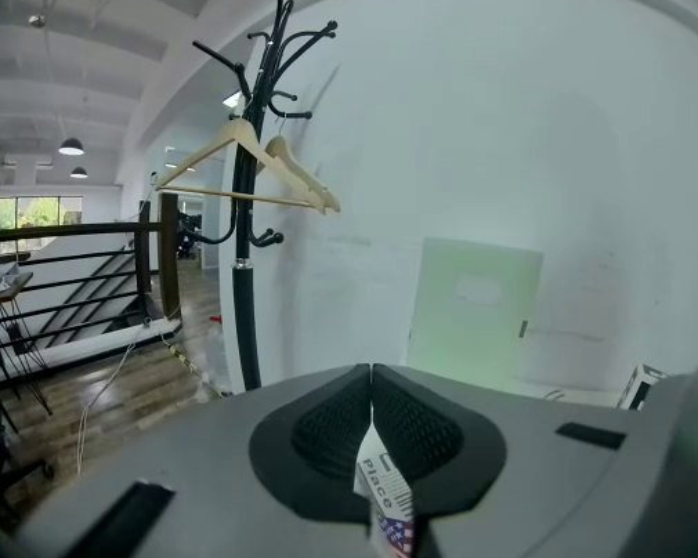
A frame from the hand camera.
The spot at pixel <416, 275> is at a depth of 49 cm.
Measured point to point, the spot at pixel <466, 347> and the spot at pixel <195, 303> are 318 cm apart.
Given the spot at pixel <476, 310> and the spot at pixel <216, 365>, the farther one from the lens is the spot at pixel <216, 365>.
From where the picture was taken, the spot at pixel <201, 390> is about 118 cm away.
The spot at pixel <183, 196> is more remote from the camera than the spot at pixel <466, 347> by 360 cm.
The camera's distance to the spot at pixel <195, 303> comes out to 255 cm.
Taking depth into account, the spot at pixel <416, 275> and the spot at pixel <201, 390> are 153 cm apart.
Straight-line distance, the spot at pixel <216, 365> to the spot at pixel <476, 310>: 151 cm.
